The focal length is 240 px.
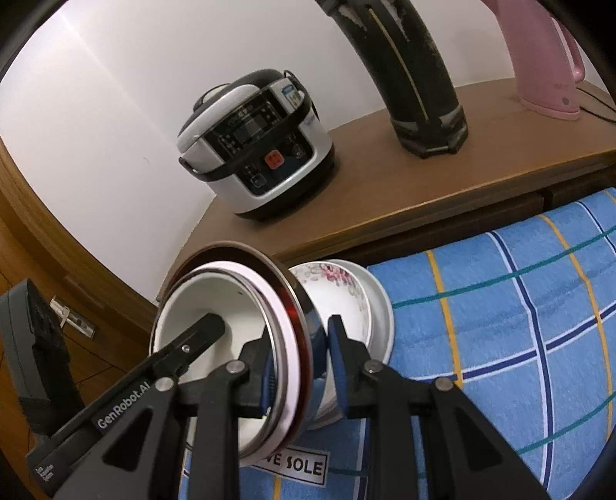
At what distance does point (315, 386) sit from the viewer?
0.092 m

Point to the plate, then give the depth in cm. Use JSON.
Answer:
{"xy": [380, 308], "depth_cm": 21.6}

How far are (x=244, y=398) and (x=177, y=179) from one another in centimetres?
68.5

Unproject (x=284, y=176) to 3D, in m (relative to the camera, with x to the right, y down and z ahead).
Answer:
(-0.022, -0.117, 0.301)

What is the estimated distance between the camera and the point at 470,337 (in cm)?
15.1

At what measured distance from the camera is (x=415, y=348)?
175 mm

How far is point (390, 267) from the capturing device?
24.4cm

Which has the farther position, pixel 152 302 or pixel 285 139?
pixel 152 302

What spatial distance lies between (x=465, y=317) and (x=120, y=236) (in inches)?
23.76

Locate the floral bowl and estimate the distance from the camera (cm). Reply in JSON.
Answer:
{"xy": [338, 292], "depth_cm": 23.2}

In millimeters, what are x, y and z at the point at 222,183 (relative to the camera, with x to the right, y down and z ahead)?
(-110, -113, 306)

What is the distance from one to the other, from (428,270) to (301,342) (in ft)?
0.582

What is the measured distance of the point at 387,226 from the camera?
0.240 meters

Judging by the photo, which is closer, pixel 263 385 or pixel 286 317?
pixel 263 385

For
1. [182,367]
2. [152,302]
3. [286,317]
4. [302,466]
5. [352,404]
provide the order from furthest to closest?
[152,302], [302,466], [182,367], [286,317], [352,404]

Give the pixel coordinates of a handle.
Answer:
[73,319]

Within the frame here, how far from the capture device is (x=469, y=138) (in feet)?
0.755

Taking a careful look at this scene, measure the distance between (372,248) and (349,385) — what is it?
219 mm

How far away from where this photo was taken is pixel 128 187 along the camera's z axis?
0.441 metres

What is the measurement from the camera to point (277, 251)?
300mm
